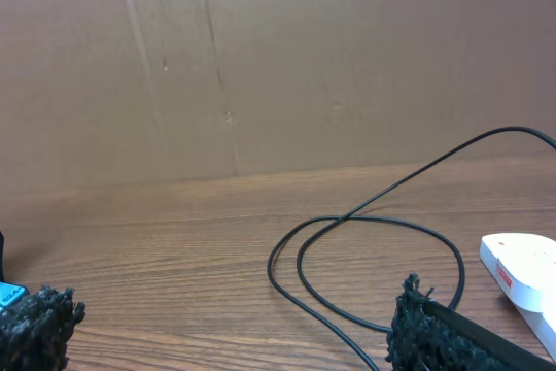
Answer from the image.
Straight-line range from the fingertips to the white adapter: 11.9 in.
